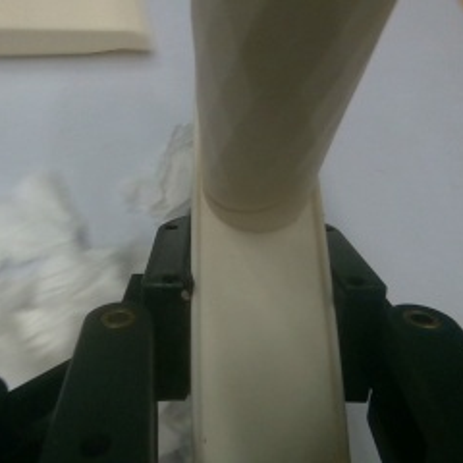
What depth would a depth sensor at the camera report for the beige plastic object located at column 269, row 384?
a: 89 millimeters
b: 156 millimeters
a
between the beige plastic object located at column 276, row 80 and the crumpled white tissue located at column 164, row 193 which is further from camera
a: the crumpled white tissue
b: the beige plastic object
a
